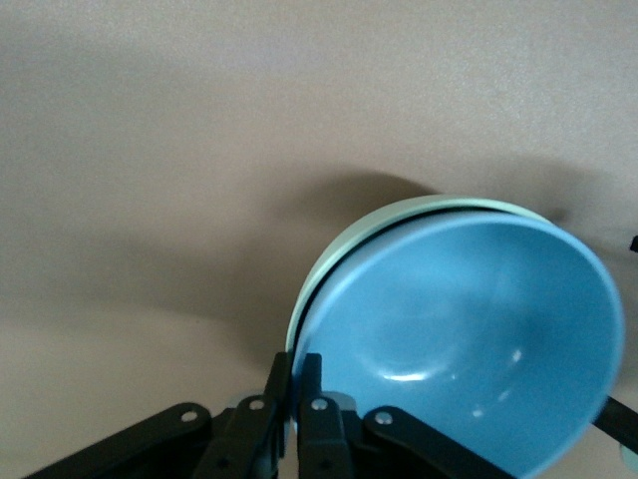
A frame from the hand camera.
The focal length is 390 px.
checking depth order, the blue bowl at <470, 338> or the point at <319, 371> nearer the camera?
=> The point at <319, 371>.
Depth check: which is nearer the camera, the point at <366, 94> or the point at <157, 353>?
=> The point at <366, 94>.
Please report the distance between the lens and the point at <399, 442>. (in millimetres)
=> Approximately 100 mm.
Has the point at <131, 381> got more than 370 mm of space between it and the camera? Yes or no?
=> No.
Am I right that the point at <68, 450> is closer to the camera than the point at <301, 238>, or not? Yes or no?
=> No.
